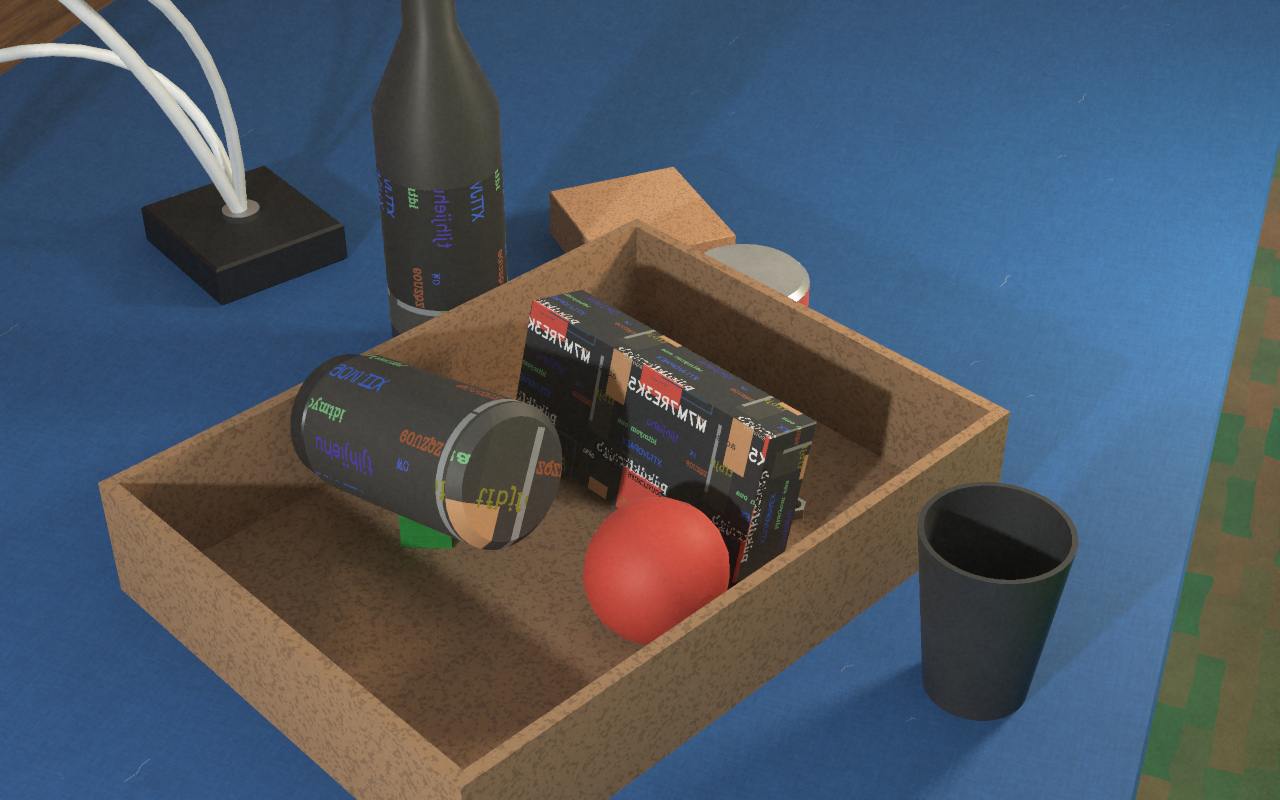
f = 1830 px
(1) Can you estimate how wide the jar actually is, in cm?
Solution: 7.5
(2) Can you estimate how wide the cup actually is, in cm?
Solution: 6.8
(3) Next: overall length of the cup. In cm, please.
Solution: 12.0
